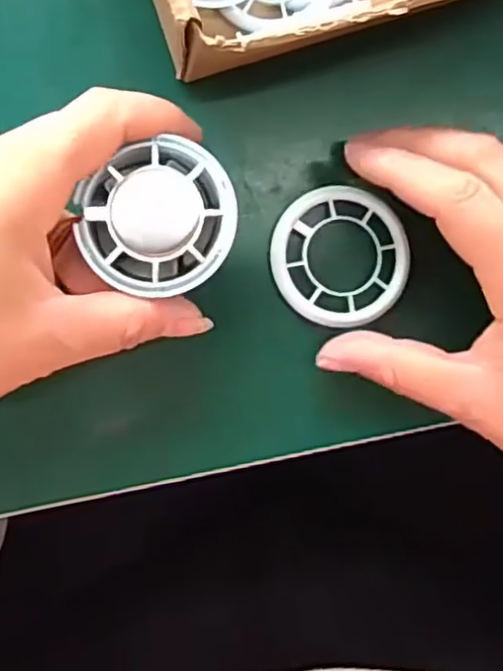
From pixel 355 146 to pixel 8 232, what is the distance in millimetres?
133

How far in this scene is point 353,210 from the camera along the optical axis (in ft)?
0.909

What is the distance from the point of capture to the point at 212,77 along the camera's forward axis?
0.263 metres

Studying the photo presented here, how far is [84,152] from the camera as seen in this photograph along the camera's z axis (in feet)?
0.630

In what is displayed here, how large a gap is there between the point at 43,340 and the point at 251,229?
0.346ft

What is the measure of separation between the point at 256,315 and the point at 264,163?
0.064 m

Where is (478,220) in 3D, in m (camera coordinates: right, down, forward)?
(0.076, -0.041, 0.224)

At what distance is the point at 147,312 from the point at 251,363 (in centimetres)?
7.4

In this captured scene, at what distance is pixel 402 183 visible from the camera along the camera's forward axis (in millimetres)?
232

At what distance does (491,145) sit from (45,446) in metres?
0.201

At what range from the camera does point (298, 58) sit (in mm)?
266

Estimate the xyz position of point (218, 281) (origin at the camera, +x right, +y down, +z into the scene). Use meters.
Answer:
(-0.014, -0.026, 0.275)

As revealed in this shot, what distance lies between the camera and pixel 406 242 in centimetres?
27.9

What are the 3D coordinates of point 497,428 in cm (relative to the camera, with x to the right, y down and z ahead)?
(8.5, 2.7, 25.6)

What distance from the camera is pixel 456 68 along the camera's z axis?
27.4cm

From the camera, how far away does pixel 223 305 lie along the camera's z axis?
0.912 ft

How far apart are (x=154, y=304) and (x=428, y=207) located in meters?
0.101

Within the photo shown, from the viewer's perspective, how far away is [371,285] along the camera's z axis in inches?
11.08
